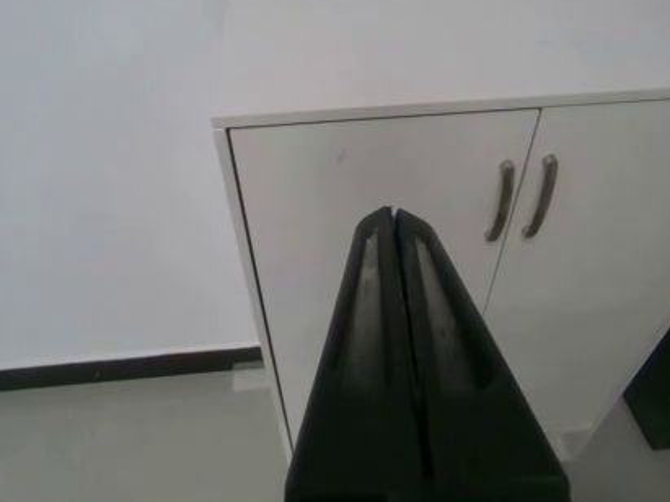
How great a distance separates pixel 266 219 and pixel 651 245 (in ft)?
1.309

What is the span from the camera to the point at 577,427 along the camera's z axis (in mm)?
888

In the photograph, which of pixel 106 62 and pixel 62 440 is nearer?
pixel 106 62

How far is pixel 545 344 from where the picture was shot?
2.224 feet

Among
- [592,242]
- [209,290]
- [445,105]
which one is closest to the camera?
[445,105]

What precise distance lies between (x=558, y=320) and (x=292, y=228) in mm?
361

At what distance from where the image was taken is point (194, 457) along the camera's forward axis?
1.010 metres

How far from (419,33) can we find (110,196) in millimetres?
515

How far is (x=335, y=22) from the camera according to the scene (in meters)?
0.507

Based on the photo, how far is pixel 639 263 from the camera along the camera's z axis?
0.573m

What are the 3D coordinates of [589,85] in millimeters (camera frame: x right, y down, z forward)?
(201, -131, 418)

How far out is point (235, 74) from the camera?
43.6 centimetres

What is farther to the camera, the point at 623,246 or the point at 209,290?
the point at 209,290

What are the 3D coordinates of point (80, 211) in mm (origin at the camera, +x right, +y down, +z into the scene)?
(-372, -59, 800)

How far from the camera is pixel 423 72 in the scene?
0.433 m

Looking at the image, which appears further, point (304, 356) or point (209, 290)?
point (209, 290)

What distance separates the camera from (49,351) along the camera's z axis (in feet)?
3.385

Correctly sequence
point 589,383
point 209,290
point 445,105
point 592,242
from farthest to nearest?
point 209,290
point 589,383
point 592,242
point 445,105

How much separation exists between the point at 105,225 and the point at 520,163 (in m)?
0.626

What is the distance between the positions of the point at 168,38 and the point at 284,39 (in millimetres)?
223

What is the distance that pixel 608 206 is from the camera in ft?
1.654

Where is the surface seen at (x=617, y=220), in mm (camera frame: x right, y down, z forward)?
(278, -30, 521)

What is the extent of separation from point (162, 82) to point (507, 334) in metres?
0.526
